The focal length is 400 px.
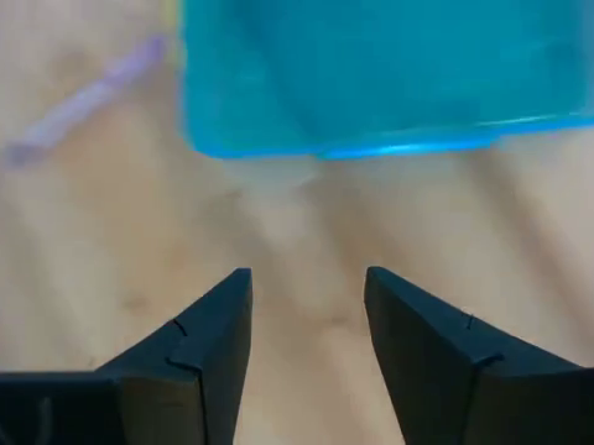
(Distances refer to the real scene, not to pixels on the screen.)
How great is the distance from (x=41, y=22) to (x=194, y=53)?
0.121 metres

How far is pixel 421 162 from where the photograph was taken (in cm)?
22.2

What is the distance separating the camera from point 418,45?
0.222m

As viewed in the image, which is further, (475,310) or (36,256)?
(36,256)

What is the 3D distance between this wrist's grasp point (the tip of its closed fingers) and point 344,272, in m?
0.119

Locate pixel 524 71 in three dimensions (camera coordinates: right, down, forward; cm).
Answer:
(12.0, -8.0, 21.6)

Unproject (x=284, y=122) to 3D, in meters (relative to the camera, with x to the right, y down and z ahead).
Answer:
(-0.008, -0.056, 0.229)

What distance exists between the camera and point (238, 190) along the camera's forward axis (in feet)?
0.766

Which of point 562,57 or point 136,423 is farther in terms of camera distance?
point 562,57

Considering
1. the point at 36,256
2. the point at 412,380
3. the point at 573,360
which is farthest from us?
the point at 36,256

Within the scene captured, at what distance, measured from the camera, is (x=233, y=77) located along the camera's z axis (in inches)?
9.13

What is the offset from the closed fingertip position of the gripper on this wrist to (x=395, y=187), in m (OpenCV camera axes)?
(0.048, -0.038, 0.114)

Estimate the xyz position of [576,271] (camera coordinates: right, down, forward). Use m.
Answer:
(0.144, 0.025, 0.213)

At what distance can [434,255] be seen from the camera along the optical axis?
0.221 metres

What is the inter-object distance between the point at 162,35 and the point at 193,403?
24.4 cm

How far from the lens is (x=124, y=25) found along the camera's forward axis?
0.244 metres

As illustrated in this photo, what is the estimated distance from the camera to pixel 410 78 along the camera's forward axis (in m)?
0.222

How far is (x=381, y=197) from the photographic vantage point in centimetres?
22.4

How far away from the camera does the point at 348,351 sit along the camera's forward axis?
227mm

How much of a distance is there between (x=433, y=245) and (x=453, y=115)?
0.071 metres

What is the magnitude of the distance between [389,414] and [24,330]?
23.0cm

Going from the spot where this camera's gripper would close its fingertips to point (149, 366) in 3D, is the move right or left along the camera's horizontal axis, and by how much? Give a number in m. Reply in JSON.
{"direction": "left", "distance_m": 0.027}

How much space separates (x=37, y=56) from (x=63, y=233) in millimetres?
115

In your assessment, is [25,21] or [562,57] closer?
[562,57]

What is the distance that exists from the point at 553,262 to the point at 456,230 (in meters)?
0.052

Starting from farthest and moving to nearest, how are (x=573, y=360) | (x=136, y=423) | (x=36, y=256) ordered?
(x=36, y=256) → (x=573, y=360) → (x=136, y=423)

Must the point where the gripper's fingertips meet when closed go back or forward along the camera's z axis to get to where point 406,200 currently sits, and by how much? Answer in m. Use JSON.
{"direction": "forward", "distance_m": 0.114}
